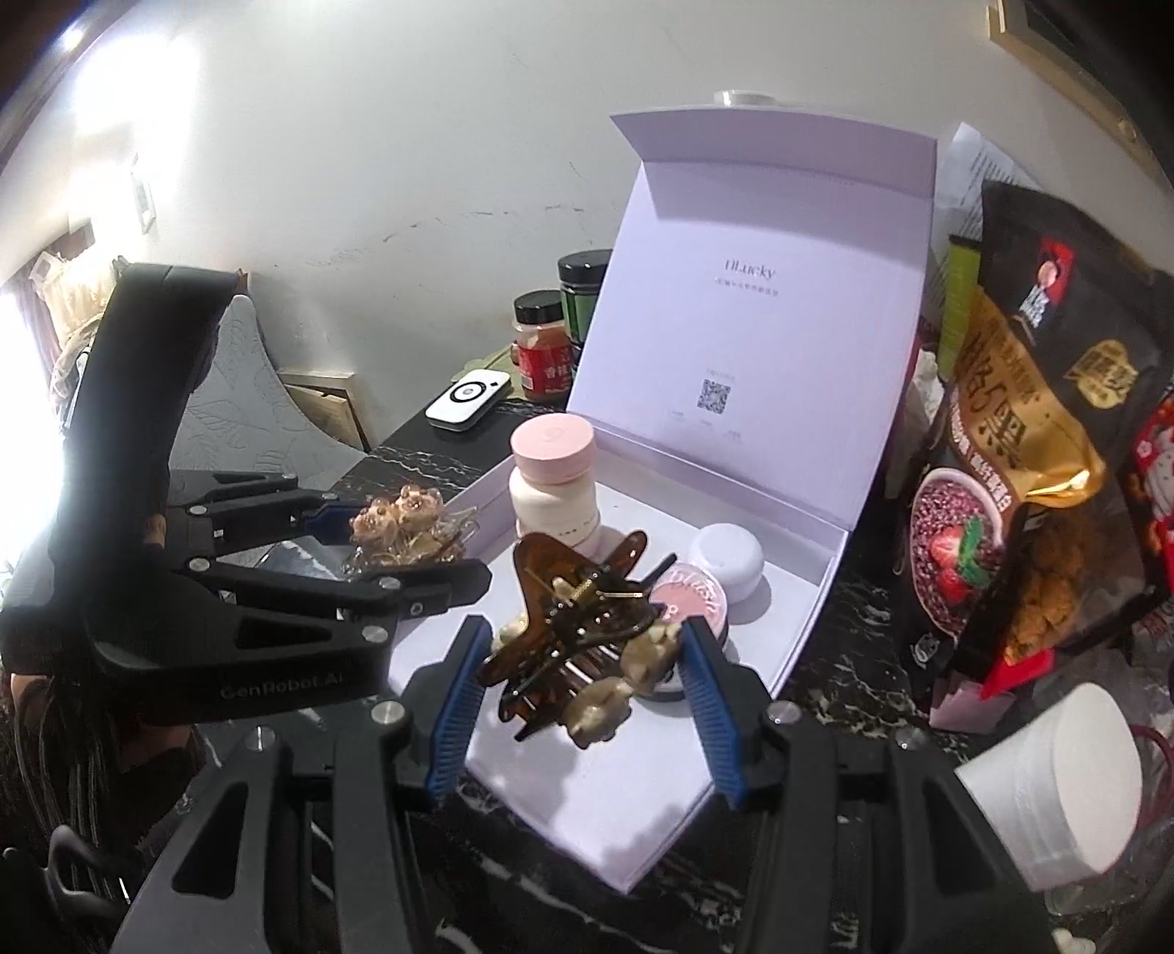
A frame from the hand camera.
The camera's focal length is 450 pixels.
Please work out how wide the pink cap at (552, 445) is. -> 4.9 cm.
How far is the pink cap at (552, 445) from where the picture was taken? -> 26.1 cm.
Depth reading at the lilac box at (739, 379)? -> 26.2 cm.
